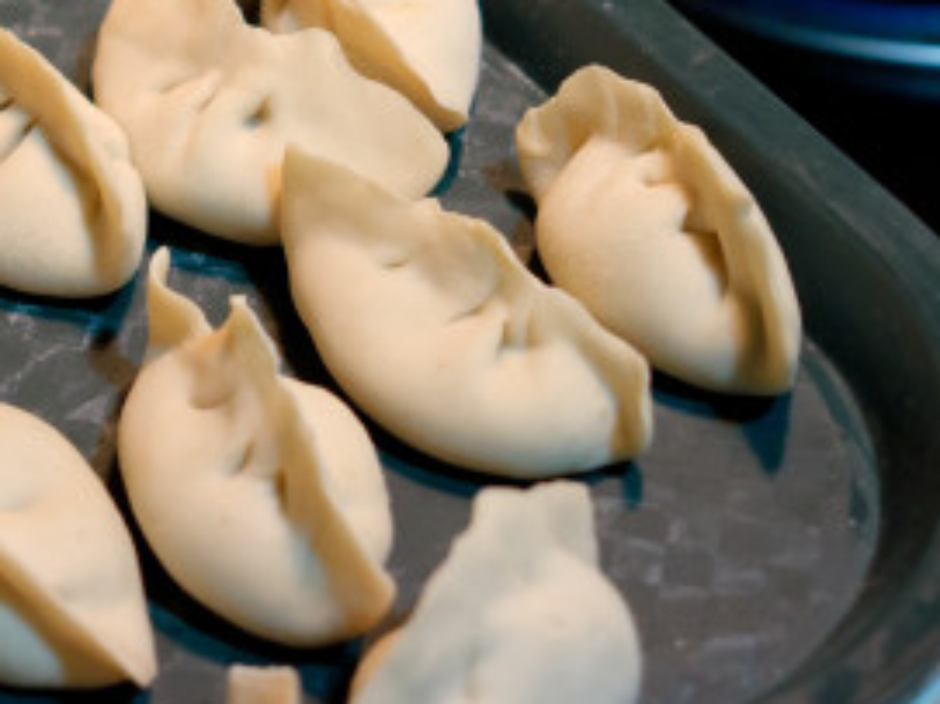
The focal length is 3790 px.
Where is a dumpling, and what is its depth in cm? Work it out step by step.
Location: (251, 480)
Opposite edges: (143, 282), (348, 636)
Size in the image = √((348 - 143)² + (636 - 282)²) = 409 px
True size ≈ 6.3 cm
Depth = focal length · true size / size in the image = 3790 · 6.3 / 409 = 58.4 cm
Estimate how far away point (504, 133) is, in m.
0.660
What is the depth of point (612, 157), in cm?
63.1
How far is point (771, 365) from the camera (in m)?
0.607
